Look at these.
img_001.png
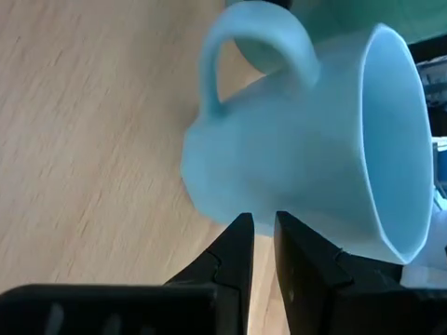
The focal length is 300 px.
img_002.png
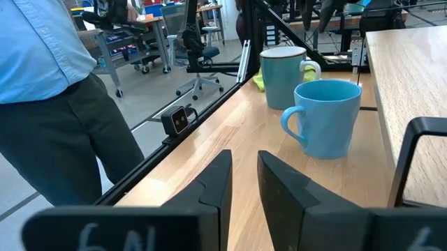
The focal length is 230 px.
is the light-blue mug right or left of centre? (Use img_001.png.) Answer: right
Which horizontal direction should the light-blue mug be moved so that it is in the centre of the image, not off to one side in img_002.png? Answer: left
